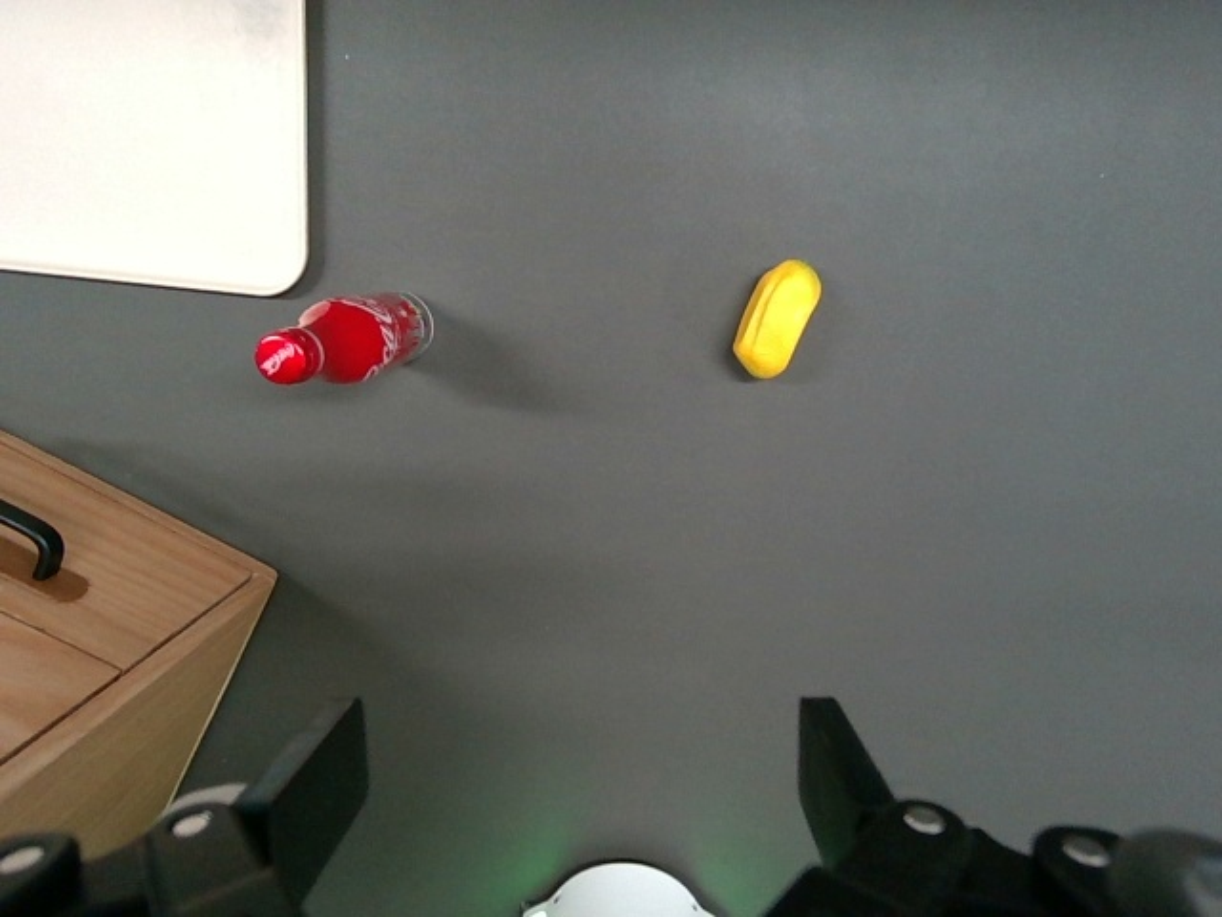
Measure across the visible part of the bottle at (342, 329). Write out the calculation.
Physical span: about 4.9 cm
Endpoints: (339, 299), (348, 382)
Apparent span = sqrt((348 - 339)^2 + (382 - 299)^2) = 83 px
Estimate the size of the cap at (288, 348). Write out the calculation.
Physical span: about 2.7 cm
Endpoints: (288, 329), (288, 383)
Apparent span = 383 - 329 = 54 px
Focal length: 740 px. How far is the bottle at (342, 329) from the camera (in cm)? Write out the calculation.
Distance = focal length * physical span / apparent span = 740 * 4.9 / 83 = 43.7 cm
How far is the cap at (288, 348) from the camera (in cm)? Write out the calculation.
Distance = focal length * physical span / apparent span = 740 * 2.7 / 54 = 37.0 cm
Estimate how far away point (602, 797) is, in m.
0.640
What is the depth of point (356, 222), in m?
0.523
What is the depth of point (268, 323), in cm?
54.2
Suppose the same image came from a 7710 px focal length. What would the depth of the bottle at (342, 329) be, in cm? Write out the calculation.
Distance = focal length * physical span / apparent span = 7710 * 4.9 / 83 = 455.2 cm
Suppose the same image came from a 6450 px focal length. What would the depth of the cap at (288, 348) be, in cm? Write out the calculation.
Distance = focal length * physical span / apparent span = 6450 * 2.7 / 54 = 322.5 cm
